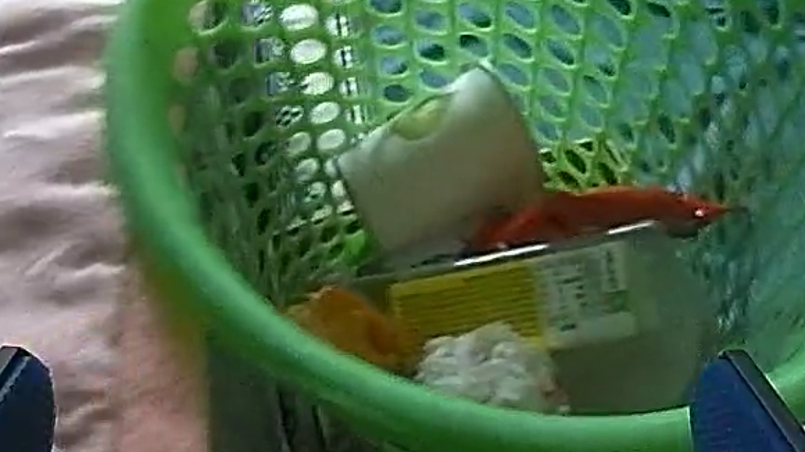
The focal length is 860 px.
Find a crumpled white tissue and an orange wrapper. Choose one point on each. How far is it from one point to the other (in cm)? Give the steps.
Crumpled white tissue: pixel (485, 368), depth ≈ 29.2 cm
Orange wrapper: pixel (589, 218), depth ≈ 33.7 cm
Difference in the image plane ≈ 6.8 cm
Depth difference = 33.7 − 29.2 = 4.5 cm
Total distance = √(difference in the image plane² + depth difference²) = √(6.8² + 4.5²) = 8.2 cm
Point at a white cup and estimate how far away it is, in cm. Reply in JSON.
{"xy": [443, 153], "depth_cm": 38.0}
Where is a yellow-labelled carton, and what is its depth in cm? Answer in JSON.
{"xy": [547, 305], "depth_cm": 31.8}
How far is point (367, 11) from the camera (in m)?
0.379
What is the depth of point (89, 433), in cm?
18.2
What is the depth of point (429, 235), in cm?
38.2
